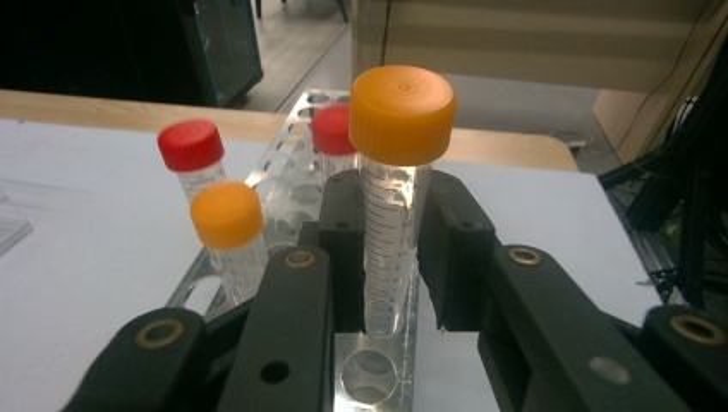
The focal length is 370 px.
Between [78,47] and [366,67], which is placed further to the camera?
[366,67]

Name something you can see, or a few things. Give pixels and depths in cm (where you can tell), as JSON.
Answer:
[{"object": "orange-capped tube", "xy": [395, 213], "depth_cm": 7.6}, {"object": "metal rack", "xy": [373, 378]}]

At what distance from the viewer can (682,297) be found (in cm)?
100.6

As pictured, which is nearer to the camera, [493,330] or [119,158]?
[493,330]

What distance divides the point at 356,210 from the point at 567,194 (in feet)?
0.995

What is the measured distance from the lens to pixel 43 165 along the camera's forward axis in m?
0.347

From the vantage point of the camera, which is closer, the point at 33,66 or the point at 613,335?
the point at 613,335

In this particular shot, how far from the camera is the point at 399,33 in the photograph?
1.354 meters

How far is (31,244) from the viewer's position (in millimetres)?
272

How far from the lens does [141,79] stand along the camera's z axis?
4.342ft

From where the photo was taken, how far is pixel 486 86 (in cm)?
215.3

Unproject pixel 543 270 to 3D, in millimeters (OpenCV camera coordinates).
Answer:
(33, 12, 69)

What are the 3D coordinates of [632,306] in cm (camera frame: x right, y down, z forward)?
(17.4, 6.5, 23.9)

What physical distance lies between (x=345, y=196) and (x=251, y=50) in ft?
6.596

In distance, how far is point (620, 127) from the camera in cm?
158.4

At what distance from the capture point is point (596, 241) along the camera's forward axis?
0.282 m

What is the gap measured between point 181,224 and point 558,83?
145.8 cm

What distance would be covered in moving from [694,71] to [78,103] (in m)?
1.636
